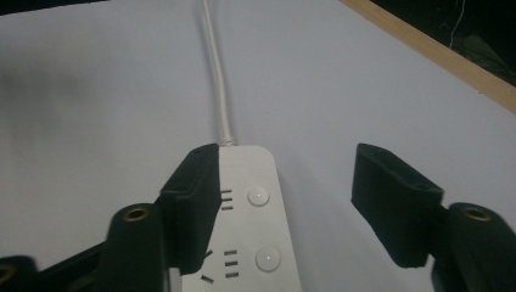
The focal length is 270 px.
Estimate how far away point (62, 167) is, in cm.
22.2
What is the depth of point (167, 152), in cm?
24.0
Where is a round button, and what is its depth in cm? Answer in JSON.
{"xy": [268, 254], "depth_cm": 16.0}
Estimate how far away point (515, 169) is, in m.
0.26
